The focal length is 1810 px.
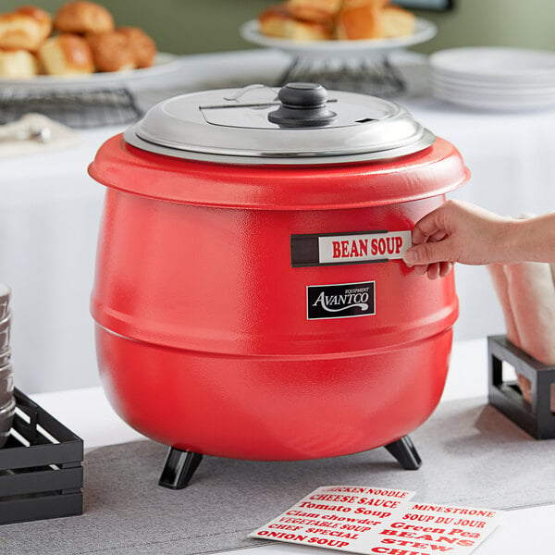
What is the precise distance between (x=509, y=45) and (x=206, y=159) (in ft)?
13.5

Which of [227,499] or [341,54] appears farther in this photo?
[341,54]

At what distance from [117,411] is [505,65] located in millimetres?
2673

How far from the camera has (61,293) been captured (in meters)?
3.29

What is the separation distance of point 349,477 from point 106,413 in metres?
0.37

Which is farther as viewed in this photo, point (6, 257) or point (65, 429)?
point (6, 257)

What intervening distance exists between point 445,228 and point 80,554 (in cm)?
42

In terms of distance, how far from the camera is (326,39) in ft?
13.7

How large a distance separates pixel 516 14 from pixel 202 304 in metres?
4.07

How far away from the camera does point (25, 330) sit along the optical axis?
3275 millimetres

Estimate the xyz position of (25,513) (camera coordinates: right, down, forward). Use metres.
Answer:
(-0.22, 0.21, 1.57)

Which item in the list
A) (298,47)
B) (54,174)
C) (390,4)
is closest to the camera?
(54,174)

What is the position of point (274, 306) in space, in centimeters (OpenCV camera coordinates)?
(0, 2, 152)

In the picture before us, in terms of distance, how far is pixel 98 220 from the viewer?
324cm

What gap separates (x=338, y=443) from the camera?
162 centimetres

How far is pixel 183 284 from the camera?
1541 mm

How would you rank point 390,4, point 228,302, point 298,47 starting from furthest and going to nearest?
point 390,4, point 298,47, point 228,302

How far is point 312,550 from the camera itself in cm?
149

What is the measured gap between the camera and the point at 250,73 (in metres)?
4.74

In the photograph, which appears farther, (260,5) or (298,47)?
(260,5)

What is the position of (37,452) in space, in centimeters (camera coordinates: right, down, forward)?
(-21, 15, 155)

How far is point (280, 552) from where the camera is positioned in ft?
4.90

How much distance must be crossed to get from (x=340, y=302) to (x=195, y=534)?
9.2 inches
